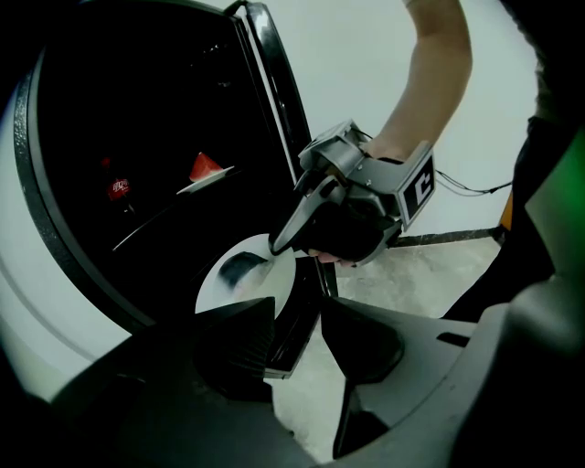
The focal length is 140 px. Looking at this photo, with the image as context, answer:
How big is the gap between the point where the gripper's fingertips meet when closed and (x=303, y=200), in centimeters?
9.0

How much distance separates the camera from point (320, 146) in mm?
126

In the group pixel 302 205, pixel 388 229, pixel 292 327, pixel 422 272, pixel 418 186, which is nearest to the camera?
pixel 418 186

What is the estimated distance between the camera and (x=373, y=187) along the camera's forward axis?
0.302 feet

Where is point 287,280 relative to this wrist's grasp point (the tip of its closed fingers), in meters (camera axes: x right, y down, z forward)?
(-0.016, -0.006, 0.025)

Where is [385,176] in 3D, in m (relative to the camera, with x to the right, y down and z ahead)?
(0.065, -0.041, 0.087)

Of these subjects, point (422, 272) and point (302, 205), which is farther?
point (422, 272)

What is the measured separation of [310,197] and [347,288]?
69.3 cm

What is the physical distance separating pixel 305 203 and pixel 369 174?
6.6cm

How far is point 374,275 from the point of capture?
27.31 inches

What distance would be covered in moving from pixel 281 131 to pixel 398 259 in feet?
2.891

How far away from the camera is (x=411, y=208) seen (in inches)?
3.71

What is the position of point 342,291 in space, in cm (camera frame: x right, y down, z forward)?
(24.6, 30.9, 68.1)

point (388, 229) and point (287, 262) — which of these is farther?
point (287, 262)

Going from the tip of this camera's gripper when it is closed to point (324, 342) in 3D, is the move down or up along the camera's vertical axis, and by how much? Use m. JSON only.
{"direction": "down", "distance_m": 0.419}

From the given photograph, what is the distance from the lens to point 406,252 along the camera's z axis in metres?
0.727

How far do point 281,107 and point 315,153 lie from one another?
177 millimetres

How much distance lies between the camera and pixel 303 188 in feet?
0.477

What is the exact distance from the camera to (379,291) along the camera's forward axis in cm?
61.9

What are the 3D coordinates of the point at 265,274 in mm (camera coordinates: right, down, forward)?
(-34, 47, 150)

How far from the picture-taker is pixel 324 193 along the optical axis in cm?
13.9

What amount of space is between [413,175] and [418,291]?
79.8cm

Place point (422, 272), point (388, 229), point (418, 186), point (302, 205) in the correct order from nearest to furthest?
point (418, 186) < point (388, 229) < point (302, 205) < point (422, 272)

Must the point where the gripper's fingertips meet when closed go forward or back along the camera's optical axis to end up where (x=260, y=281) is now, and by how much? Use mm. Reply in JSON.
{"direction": "forward", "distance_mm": 37}

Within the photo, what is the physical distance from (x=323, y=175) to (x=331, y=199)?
0.028 metres

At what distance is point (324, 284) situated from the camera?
20.56 inches

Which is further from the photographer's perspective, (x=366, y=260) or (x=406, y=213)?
(x=366, y=260)
